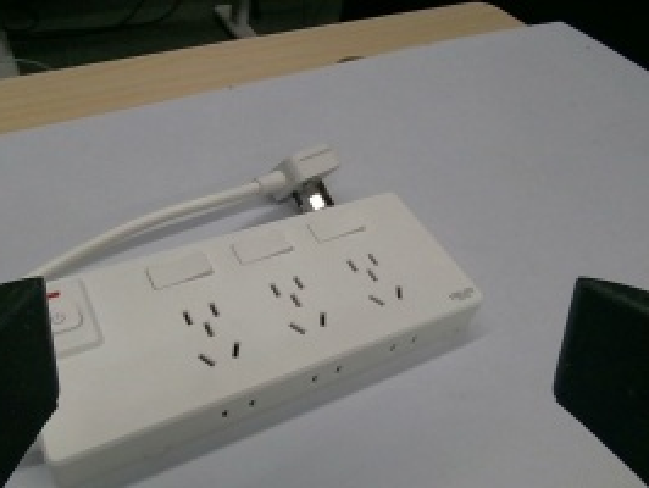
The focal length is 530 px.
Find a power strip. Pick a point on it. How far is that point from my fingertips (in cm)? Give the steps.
Where the fingertips would meet: at (318, 302), depth ≈ 11.2 cm
Power strip: at (203, 330), depth ≈ 23.3 cm
Forward = object depth - fingertip depth = 23.3 - 11.2 = 12.1 cm
Right of the fingertips ≈ -4.0 cm
Down from the fingertips ≈ 1.4 cm
Total distance = √(forward² + right² + down²) = √(12.1² + (-4.0)² + 1.4²) = 12.8 cm
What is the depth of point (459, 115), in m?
0.411
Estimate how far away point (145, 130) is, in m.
0.356
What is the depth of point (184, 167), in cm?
33.8
